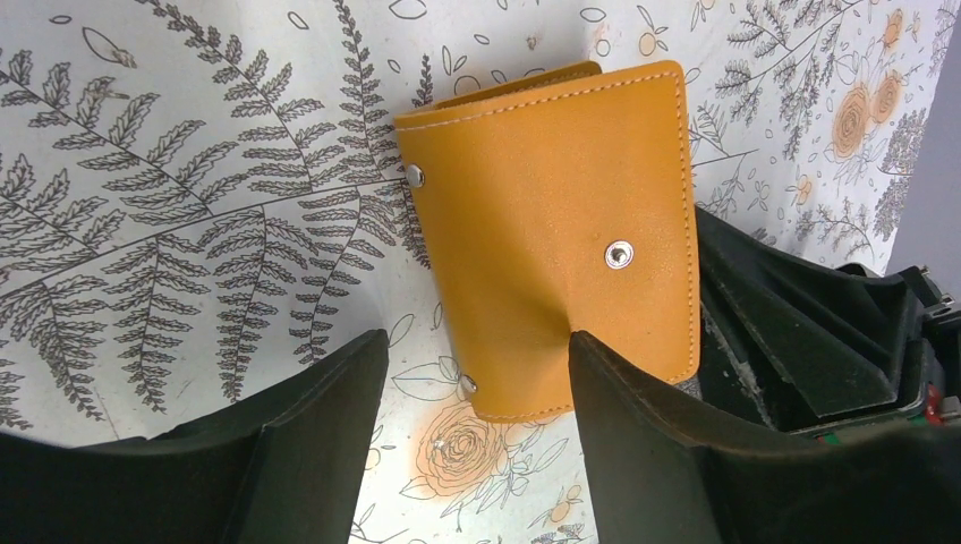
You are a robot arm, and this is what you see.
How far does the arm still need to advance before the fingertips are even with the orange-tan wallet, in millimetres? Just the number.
17
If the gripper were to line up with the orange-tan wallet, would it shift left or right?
right
